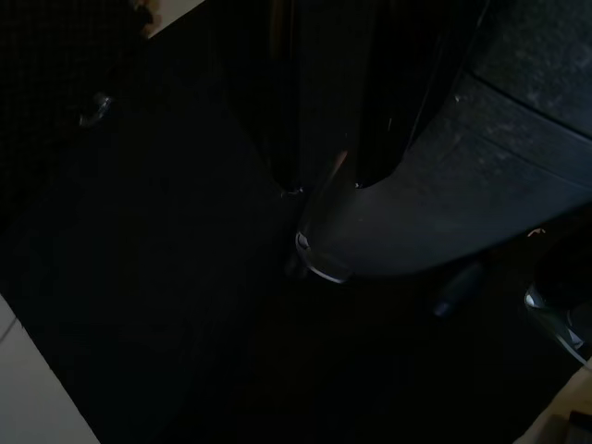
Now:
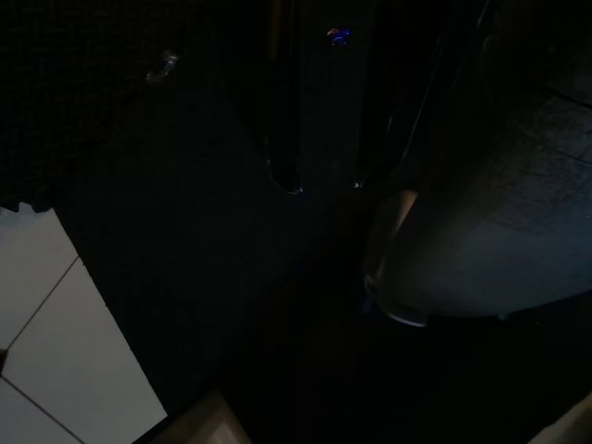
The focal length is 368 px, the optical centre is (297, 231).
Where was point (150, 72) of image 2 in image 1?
[83, 116]
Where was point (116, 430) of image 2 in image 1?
out of view
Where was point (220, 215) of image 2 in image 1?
[169, 260]
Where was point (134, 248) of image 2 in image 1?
[79, 304]
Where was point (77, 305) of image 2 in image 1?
[18, 374]
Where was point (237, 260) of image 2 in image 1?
[190, 305]
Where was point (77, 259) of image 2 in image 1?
[15, 322]
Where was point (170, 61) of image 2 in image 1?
[104, 103]
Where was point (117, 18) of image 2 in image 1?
[37, 66]
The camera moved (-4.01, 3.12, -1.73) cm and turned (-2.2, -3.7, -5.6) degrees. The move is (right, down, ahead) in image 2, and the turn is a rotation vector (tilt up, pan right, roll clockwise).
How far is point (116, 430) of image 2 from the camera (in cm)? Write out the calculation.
In image 1: out of view, so can't triangulate
Estimated depth ≈ 55.9 cm
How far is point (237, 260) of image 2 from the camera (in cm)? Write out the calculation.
In image 1: (190, 305)
Lens distortion: small
Without the rotation = (190, 305) rotated by (2.2, 3.7, 5.6) degrees = (210, 280)
Parallax in x = 210 - 237 = -27 px
Pixels from centre = 210 - 297 = -87 px
Depth = (focal length × move right - pixels from centre × move ahead) / parallax = (368 × (-4.01) - (-87) × (-1.73)) / (-27) = (-1475.68 - 150.51) / (-27) = -1626.19 / (-27) = 60.2 cm
